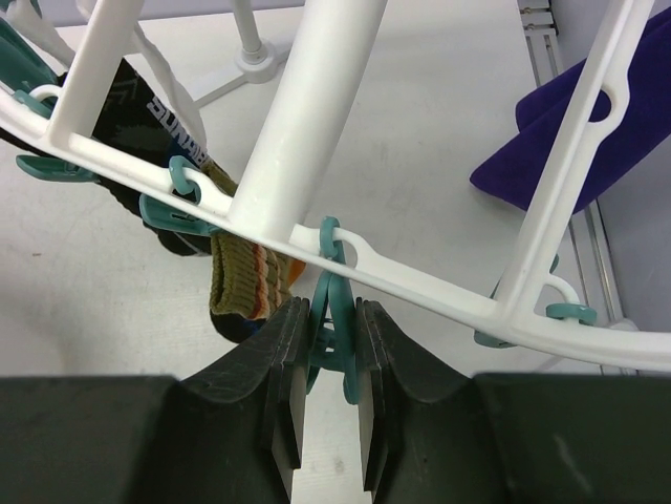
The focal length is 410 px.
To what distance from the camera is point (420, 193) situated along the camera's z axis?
55.6 centimetres

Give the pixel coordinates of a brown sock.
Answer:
(247, 278)

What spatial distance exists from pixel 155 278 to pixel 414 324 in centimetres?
33.8

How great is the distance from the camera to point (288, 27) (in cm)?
60.9

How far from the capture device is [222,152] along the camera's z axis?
0.571m

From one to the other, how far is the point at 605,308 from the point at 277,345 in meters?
0.574

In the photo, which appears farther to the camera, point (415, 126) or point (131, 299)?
point (415, 126)

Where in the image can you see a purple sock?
[531, 158]

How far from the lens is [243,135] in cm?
57.6

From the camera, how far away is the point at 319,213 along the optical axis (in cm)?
55.2

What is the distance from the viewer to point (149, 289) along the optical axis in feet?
1.746

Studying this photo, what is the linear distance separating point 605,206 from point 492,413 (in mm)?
638

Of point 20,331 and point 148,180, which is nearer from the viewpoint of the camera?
point 148,180

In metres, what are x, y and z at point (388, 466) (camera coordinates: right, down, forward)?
(0.008, 0.032, 0.060)

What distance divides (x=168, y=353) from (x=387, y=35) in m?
0.541

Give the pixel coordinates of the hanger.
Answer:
(305, 125)

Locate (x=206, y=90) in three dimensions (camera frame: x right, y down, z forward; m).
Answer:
(-0.178, -0.223, 0.573)

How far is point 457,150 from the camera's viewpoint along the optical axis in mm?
570

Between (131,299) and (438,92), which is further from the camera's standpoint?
(438,92)

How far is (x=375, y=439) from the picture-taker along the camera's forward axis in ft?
0.230

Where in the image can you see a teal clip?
(333, 305)
